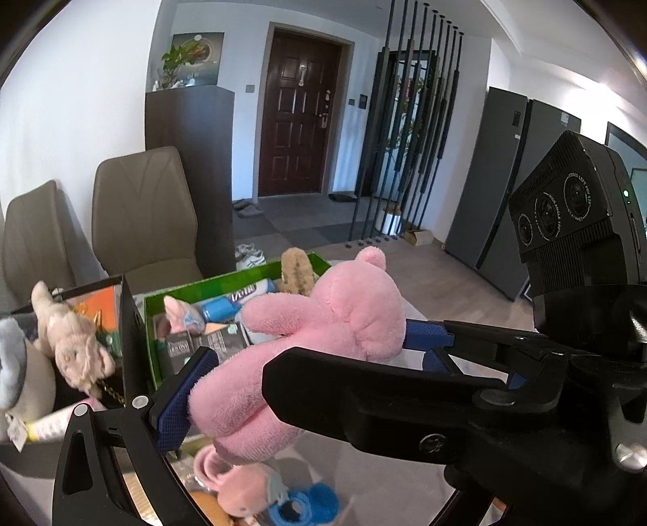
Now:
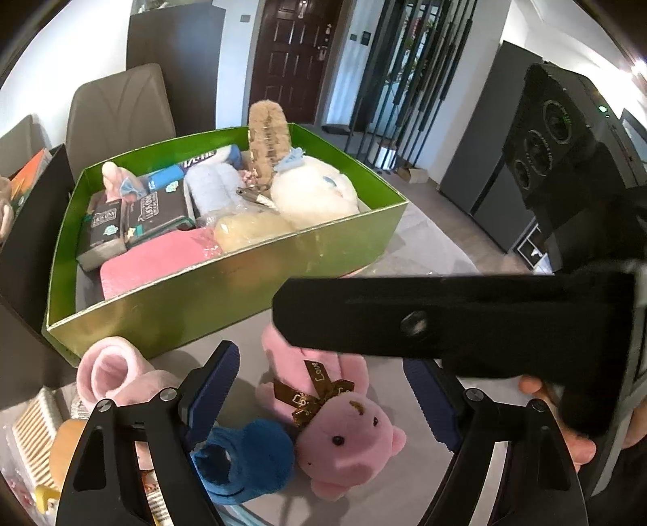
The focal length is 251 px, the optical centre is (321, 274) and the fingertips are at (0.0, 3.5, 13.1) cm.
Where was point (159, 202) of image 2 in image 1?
[224, 341]
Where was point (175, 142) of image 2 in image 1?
[221, 278]
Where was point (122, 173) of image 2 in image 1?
[183, 306]
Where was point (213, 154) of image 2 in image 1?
[254, 289]
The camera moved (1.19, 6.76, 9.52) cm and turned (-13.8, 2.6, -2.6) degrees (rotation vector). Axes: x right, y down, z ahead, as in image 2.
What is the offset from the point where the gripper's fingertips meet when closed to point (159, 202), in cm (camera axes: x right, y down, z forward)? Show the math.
In image 1: (224, 341)
Lens distortion: too large to triangulate
Depth: about 17.3 cm
Right of the camera: about -13.7 cm
Down from the camera: about -6.1 cm
Offset = (right, down, depth) - fingertips = (-13.7, -6.1, 17.3) - (0.0, 3.5, 13.1) = (-13.7, -9.6, 4.2) cm
Would the fingertips close on that exact spot? no
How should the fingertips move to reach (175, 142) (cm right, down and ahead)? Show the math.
In image 1: (221, 278)
Lens distortion: too large to triangulate
Depth: about 21.5 cm
Right of the camera: about -16.2 cm
Down from the camera: about -14.7 cm
Offset = (right, down, depth) - fingertips = (-16.2, -14.7, 21.5) - (0.0, 3.5, 13.1) = (-16.2, -18.2, 8.4) cm
Would the fingertips close on that exact spot? no
